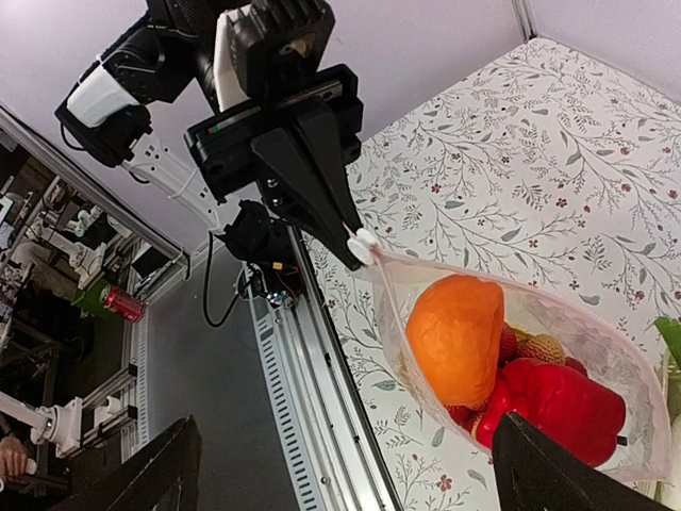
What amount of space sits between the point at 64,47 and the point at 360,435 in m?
0.815

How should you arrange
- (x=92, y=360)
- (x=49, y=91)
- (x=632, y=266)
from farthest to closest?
(x=92, y=360) → (x=49, y=91) → (x=632, y=266)

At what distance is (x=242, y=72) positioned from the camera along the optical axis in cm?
12.2

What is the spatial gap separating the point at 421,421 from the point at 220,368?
37.7cm

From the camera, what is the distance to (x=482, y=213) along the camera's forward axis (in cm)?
50.8

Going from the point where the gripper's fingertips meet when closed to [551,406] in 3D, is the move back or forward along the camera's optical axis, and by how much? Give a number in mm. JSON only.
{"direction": "forward", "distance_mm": 59}

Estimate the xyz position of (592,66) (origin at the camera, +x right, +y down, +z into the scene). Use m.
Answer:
(0.495, -0.370, 0.533)

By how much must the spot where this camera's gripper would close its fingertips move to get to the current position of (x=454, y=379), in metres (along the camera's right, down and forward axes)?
(0.057, 0.013, 0.081)

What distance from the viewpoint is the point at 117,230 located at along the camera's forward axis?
3.887 feet

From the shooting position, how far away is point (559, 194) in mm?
455

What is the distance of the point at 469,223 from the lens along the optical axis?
1.676ft

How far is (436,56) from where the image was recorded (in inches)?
27.80

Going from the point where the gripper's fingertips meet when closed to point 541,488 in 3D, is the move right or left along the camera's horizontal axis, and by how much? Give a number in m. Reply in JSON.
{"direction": "right", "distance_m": 0.045}

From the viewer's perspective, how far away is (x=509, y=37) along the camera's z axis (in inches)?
27.94

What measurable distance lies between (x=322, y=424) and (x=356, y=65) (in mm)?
655

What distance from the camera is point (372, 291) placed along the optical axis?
1.754 feet

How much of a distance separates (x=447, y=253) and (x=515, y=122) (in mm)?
286

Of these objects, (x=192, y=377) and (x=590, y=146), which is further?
(x=192, y=377)

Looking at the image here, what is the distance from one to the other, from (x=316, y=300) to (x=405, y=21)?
579mm

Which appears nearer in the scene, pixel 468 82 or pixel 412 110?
pixel 468 82

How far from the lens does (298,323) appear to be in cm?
57.4

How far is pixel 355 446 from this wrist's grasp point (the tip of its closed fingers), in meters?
0.378

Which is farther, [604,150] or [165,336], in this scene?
[165,336]

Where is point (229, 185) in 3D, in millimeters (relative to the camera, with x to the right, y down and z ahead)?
(-65, -39, 200)

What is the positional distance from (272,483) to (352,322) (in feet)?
0.880

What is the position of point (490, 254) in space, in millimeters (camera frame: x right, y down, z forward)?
(202, 2, 468)

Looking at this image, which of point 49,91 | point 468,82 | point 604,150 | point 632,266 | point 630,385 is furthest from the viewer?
point 468,82
